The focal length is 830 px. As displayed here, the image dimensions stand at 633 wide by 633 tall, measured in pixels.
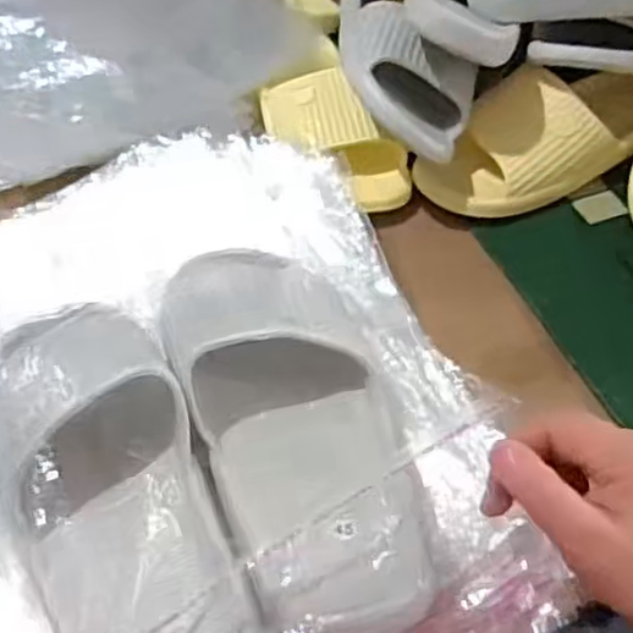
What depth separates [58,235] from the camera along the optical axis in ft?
1.957

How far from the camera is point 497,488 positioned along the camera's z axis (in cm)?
39.4

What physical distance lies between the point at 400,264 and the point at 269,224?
12.7 centimetres

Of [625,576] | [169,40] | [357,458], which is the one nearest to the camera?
[625,576]

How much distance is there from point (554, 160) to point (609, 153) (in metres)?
0.056

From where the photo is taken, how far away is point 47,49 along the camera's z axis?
2.491ft

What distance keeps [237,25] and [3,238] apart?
1.215 feet

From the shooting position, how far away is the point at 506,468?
1.268 ft

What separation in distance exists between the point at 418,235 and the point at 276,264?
0.546 ft

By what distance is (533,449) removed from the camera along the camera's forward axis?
382mm

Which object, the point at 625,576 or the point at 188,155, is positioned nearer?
the point at 625,576

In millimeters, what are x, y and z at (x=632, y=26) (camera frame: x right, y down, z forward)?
(254, -232, 670)

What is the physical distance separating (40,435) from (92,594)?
0.087 meters

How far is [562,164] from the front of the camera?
2.205 feet

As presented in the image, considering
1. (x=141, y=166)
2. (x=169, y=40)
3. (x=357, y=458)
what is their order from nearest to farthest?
(x=357, y=458) < (x=141, y=166) < (x=169, y=40)

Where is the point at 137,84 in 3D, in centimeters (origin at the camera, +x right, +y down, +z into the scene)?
(-15.9, -20.6, 75.9)

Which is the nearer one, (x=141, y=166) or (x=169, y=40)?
(x=141, y=166)

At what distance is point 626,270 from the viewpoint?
0.640 m

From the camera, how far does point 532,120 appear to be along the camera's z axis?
678mm

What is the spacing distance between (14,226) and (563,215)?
0.429m

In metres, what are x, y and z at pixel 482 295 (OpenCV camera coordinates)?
(0.131, -0.016, 0.650)

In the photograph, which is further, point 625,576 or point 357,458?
point 357,458

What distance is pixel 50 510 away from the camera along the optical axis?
41.1cm
